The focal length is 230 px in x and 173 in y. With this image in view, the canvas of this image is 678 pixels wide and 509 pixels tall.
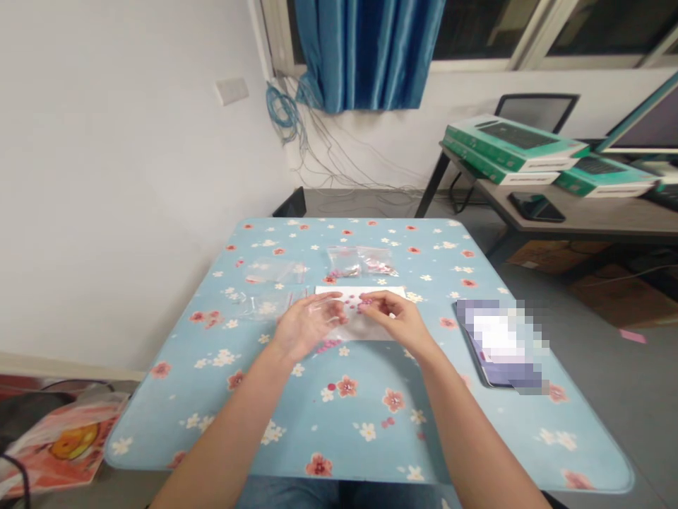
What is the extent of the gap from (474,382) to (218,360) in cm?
37.0

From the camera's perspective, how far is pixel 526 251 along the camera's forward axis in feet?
4.21

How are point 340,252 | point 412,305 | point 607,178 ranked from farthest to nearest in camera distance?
1. point 607,178
2. point 340,252
3. point 412,305

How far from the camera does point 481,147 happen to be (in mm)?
776

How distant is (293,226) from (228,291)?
0.890 feet

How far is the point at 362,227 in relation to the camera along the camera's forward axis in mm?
596

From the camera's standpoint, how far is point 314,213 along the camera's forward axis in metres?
1.86

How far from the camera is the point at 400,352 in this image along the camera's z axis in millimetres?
347

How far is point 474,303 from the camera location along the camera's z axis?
424 mm

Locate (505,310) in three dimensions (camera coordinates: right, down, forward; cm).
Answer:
(30.0, 13.6, 42.2)

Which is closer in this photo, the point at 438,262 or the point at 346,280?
the point at 346,280

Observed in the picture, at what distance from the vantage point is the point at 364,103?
58.69 inches

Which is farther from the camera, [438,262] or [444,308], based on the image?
[438,262]

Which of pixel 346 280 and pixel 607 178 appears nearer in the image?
pixel 346 280

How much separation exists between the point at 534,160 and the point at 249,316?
33.30 inches

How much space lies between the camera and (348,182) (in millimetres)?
2094

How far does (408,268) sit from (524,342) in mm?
230

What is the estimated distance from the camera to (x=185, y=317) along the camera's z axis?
15.39 inches

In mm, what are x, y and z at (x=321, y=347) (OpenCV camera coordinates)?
(-25, 173, 312)

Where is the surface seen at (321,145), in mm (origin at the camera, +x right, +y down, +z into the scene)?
(-146, -1147, 1790)

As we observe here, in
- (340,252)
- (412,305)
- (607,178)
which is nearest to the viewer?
(412,305)

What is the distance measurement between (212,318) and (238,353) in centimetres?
9.5

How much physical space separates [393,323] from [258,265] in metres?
0.32
